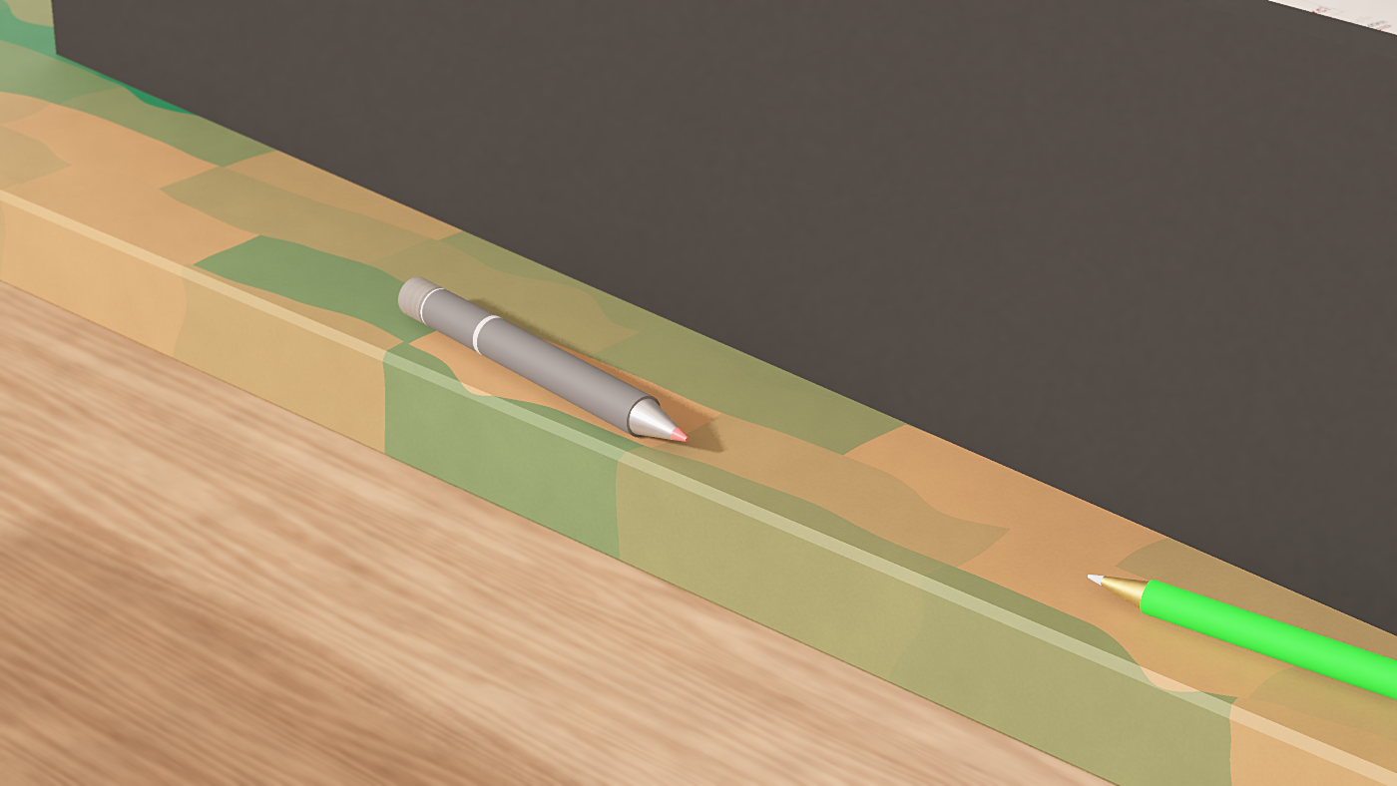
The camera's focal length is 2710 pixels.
Between the point at (x=626, y=741) and the point at (x=443, y=91), the lens is nearest to the point at (x=443, y=91).
Relative to the camera, the pen seen at (x=538, y=360) sits at a depth of 65 centimeters.
The distance from the camera to the point at (x=1054, y=354) is 60 centimeters.
The z-distance from the camera to the point at (x=139, y=662) is 215 centimeters.
The distance between the lens and the point at (x=1347, y=535) is 56 centimeters.
